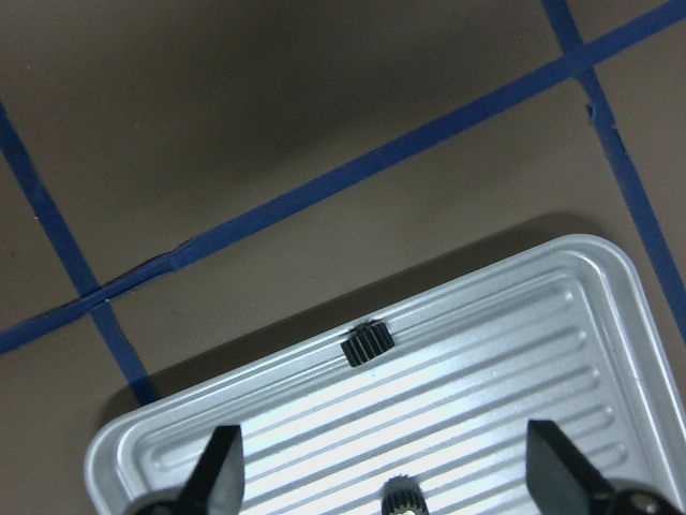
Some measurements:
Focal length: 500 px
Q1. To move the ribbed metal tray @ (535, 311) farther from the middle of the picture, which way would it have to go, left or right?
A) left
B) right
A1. B)

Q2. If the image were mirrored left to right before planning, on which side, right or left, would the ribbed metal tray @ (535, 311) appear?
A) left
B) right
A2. A)

